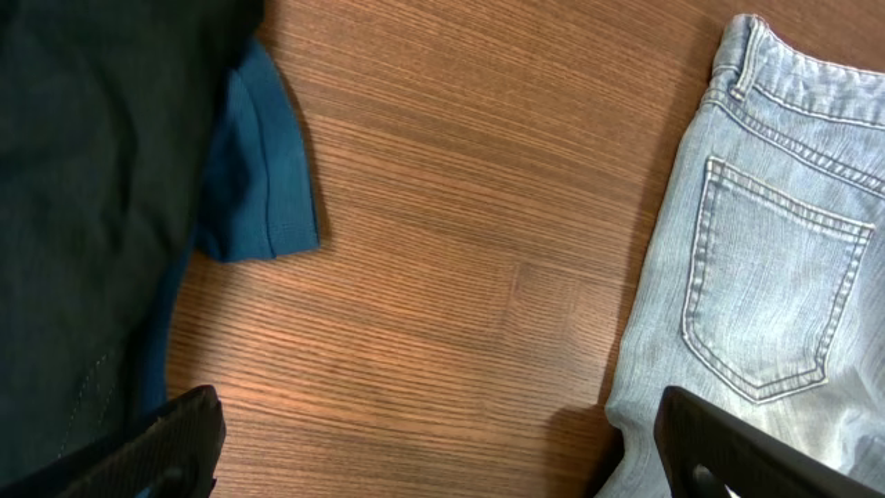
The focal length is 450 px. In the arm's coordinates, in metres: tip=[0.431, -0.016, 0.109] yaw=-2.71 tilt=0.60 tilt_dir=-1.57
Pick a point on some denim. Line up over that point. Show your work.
Denim: at (754, 331)
Going straight down, the gripper lands at: (369, 341)
Offset right in the picture ~ 0.242 m
Offset up in the picture ~ 0.001 m
Picture right, in the arm's axes = (cos(yaw), sin(yaw)) = (cos(-2.71), sin(-2.71)) = (-0.908, -0.418)
Picture up, in the arm's axes = (-sin(yaw), cos(yaw)) = (0.418, -0.908)
Move = offset right * picture right + offset up * picture up = 0.242 * (-0.908, -0.418) + 0.001 * (0.418, -0.908) = (-0.219, -0.102) m
Goal = tip + move = (0.431, -0.016) + (-0.219, -0.102) = (0.212, -0.118) m
Length of the move = sqrt((-0.219)**2 + (-0.102)**2) = 0.242 m
Lined up already (within 0.02 m)? 0.242 >= 0.02, so no
